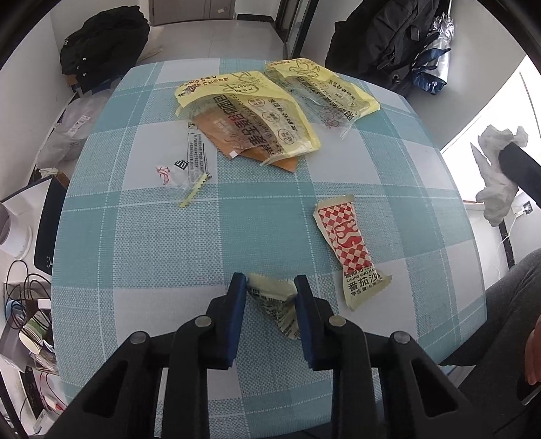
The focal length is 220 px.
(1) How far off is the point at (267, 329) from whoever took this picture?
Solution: Roughly 4.7 inches.
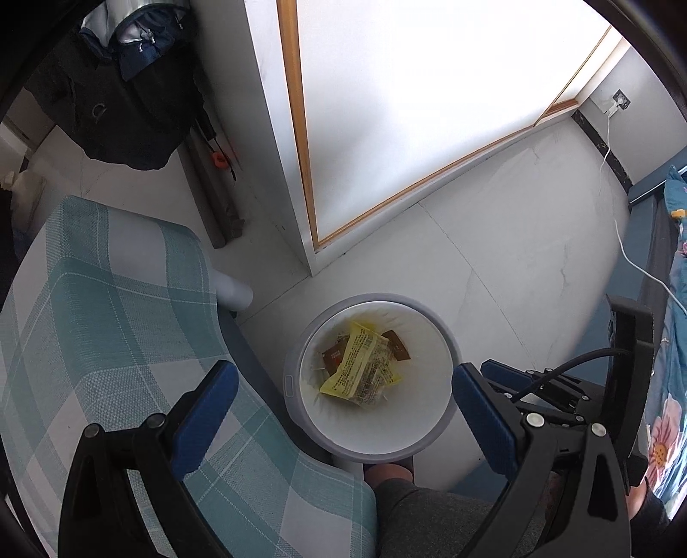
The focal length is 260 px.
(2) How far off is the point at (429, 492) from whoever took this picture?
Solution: Roughly 9.7 inches.
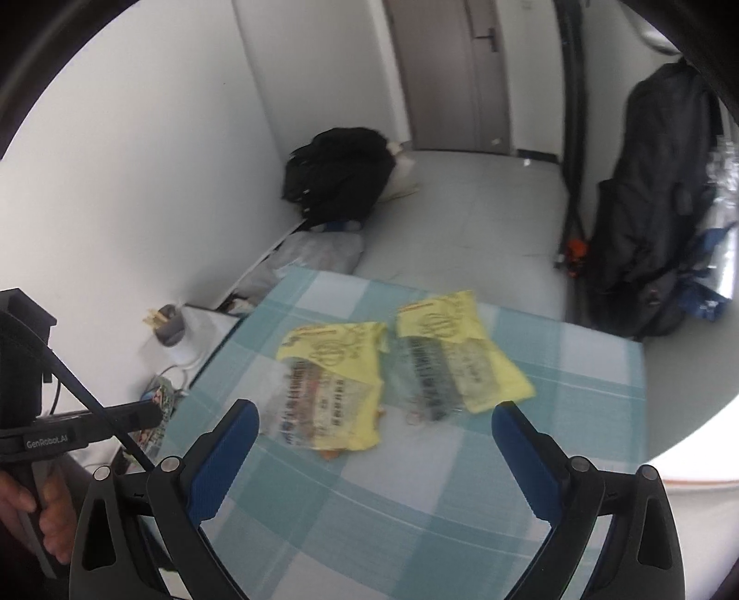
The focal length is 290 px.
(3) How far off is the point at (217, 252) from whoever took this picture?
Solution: Roughly 36.3 inches.
